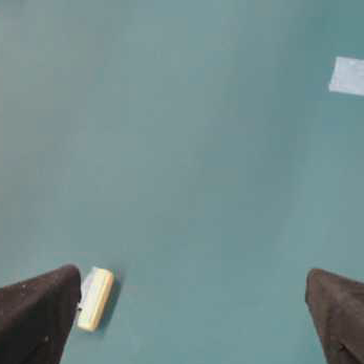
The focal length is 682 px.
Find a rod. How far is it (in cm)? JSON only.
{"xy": [95, 298], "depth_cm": 27.0}
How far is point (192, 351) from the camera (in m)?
0.274
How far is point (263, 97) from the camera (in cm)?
30.4
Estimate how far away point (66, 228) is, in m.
0.285
